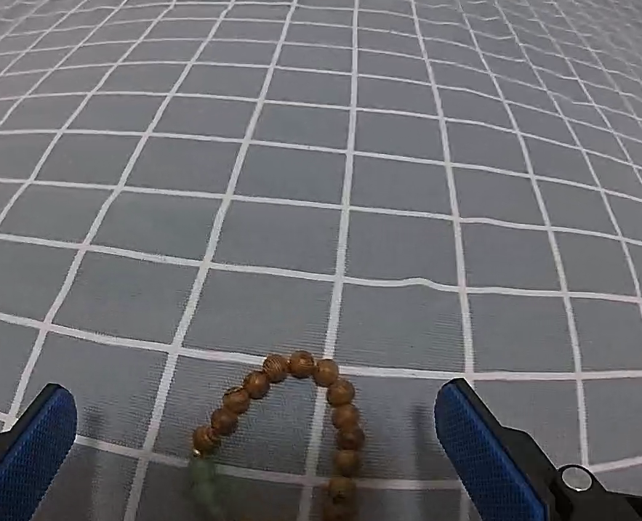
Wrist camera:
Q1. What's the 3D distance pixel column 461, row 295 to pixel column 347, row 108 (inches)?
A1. About 4.8 inches.

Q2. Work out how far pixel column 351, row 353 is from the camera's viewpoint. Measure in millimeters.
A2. I'd estimate 147 millimeters.

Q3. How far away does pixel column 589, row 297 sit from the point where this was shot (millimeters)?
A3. About 172 millimeters from the camera.

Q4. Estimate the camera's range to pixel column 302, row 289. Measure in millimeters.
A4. Around 161 millimeters.

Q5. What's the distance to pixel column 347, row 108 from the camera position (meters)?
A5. Approximately 0.232 meters.

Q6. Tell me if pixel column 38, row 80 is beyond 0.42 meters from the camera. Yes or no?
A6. No

